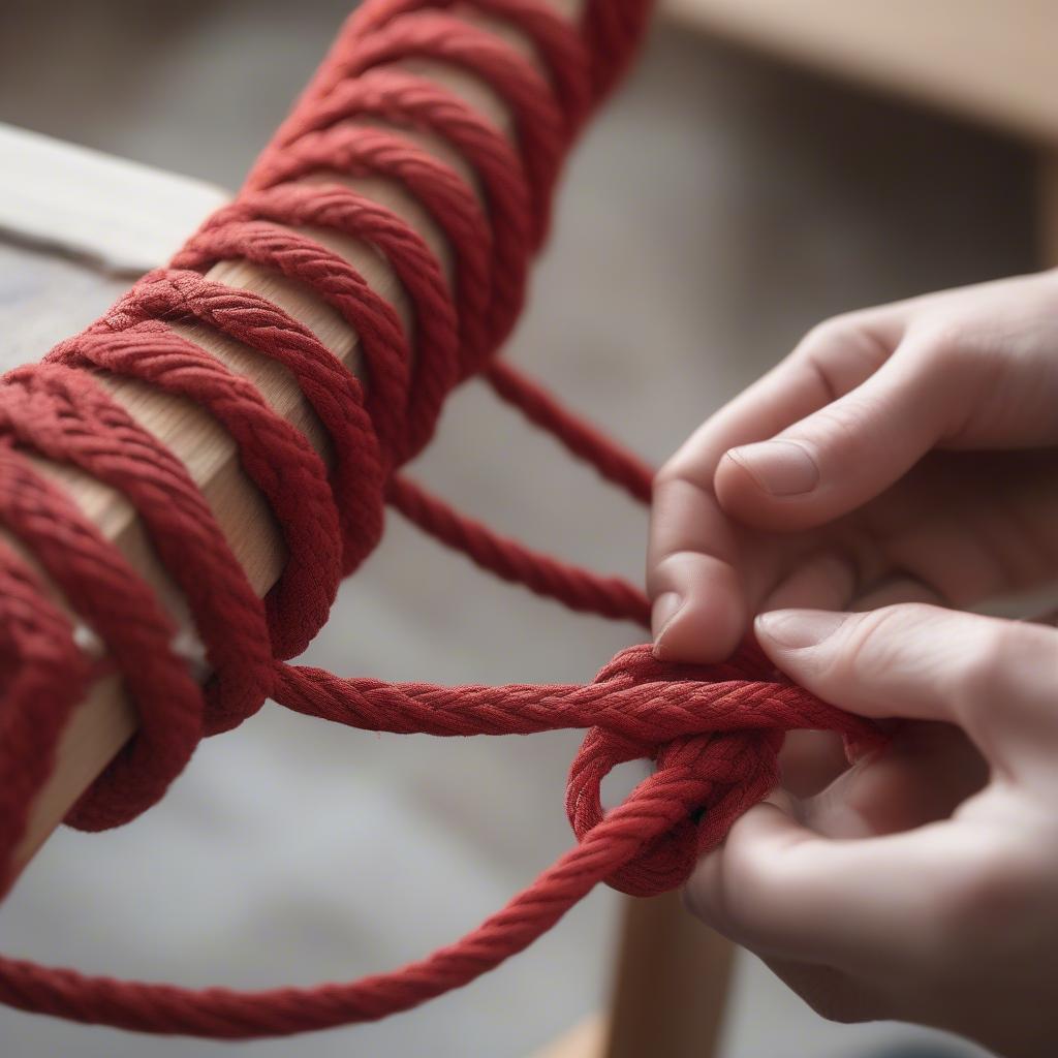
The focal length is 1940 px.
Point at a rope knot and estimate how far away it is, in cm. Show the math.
Location: (691, 755)
Edges: (581, 840), (788, 681)
Size in the image = sqrt((788 - 581)^2 + (840 - 681)^2) = 261 px
Actual size: about 4.3 cm
Distance = focal length * actual size / size in the image = 1940 * 4.3 / 261 = 32.0 cm
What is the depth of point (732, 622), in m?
0.340
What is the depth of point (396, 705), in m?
0.312
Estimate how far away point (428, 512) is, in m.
0.397
